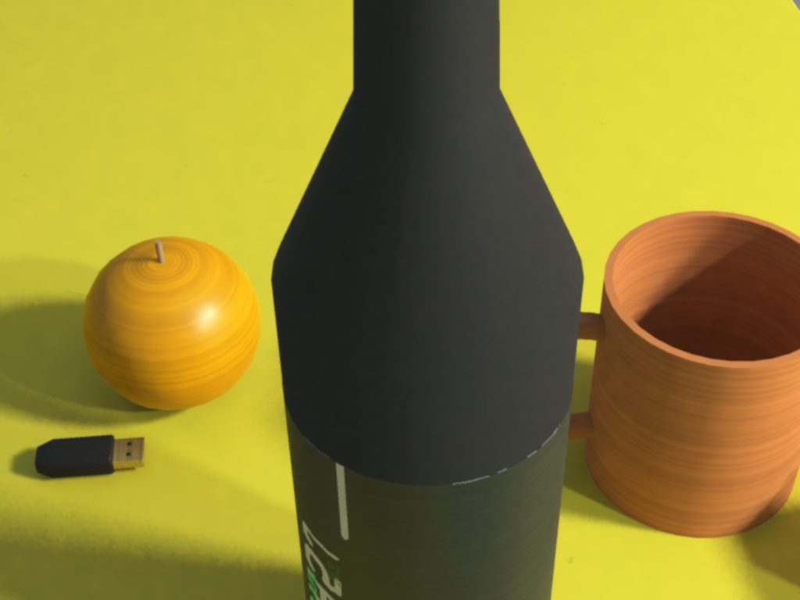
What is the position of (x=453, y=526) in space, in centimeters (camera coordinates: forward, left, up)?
(32.9, -1.3, -5.7)

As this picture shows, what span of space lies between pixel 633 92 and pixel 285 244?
43.4 centimetres

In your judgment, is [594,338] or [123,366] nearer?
[594,338]

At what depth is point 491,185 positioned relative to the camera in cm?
28.3

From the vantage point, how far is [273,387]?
0.55m

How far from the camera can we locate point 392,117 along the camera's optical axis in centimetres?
27.4

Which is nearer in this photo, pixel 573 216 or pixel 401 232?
pixel 401 232

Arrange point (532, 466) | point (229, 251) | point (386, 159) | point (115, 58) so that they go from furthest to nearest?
point (115, 58)
point (229, 251)
point (532, 466)
point (386, 159)

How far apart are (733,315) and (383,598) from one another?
22.4 centimetres

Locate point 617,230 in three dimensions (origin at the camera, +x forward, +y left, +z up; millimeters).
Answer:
(622, -103, 33)

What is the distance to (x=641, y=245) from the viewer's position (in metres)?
0.49

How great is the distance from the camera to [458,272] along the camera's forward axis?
11.25 inches

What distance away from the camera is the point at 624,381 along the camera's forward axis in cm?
46.0

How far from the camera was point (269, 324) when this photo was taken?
57.9cm

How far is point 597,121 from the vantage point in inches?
27.11

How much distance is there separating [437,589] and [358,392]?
0.242ft

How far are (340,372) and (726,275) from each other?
248 millimetres
